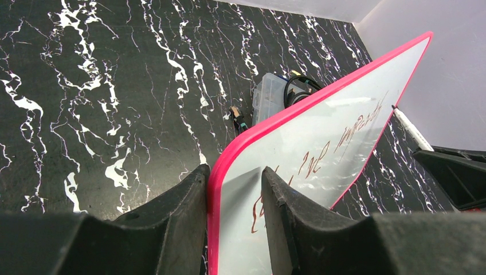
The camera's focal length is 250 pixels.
Gripper needs to go left or right to reach the whiteboard at (343, 114)? -> Right.
The whiteboard at (343, 114): still ahead of the fingertips after they advance 1 inch in the direction they face? Reply YES or NO. -> YES.
